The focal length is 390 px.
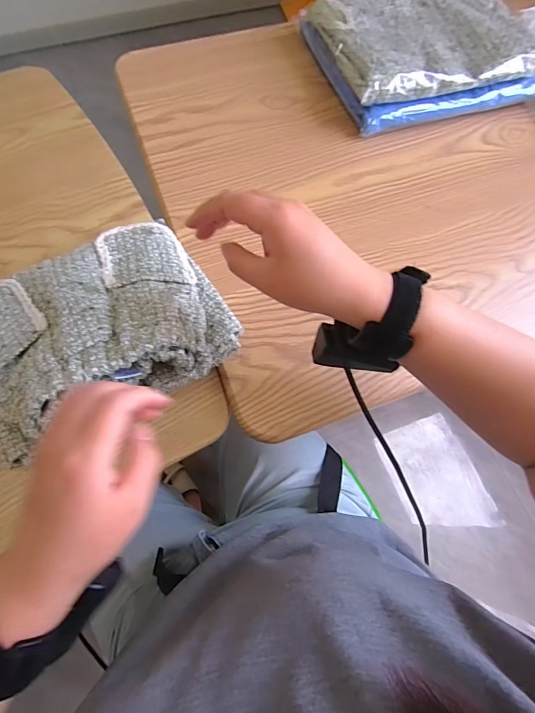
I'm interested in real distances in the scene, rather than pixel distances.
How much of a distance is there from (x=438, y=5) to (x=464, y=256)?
0.376 meters

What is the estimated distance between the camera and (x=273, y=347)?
0.411 metres

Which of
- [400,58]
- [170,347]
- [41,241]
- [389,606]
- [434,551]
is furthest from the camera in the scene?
[434,551]

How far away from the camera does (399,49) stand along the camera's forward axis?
1.639ft

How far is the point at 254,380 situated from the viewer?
39.7 centimetres

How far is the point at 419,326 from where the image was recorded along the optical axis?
0.266 meters

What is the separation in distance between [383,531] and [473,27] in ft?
2.176

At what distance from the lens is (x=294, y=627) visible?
21.5 cm

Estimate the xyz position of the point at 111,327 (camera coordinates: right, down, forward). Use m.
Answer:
(-0.138, -0.026, 0.337)

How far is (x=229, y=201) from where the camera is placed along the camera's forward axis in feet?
0.851

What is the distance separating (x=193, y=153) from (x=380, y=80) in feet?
0.805

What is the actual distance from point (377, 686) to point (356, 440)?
3.196 ft

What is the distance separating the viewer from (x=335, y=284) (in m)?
0.259

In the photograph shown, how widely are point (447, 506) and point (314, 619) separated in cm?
102.6

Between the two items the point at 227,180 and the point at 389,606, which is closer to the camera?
the point at 389,606

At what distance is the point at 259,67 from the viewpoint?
0.568 metres

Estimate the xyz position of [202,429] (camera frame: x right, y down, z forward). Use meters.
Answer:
(-0.066, 0.073, 0.390)

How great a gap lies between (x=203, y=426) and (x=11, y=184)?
38.1 centimetres

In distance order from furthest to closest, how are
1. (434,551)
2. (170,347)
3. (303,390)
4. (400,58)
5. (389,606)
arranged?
(434,551) → (400,58) → (303,390) → (170,347) → (389,606)

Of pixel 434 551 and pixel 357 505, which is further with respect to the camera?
pixel 434 551

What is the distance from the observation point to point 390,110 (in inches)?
20.05

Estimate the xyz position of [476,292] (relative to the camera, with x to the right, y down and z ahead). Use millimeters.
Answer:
(239, -74, 457)

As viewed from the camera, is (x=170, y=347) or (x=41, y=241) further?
(x=41, y=241)
